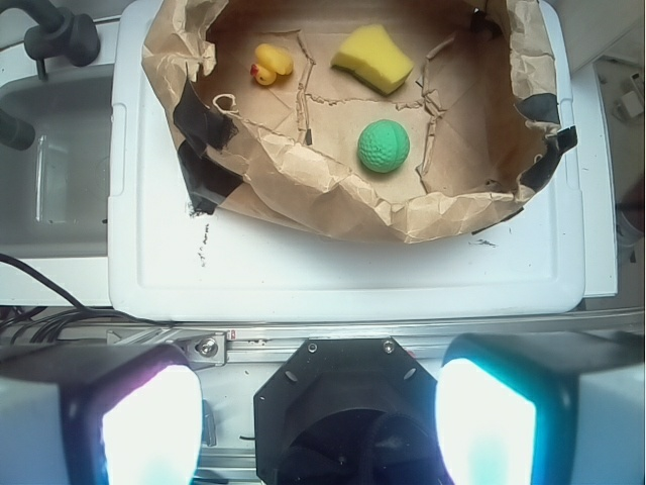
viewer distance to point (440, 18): 29 cm
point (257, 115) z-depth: 29 cm
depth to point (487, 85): 29 cm
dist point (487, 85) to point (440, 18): 8 cm
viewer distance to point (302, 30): 30 cm
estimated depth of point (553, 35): 30 cm
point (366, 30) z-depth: 28 cm
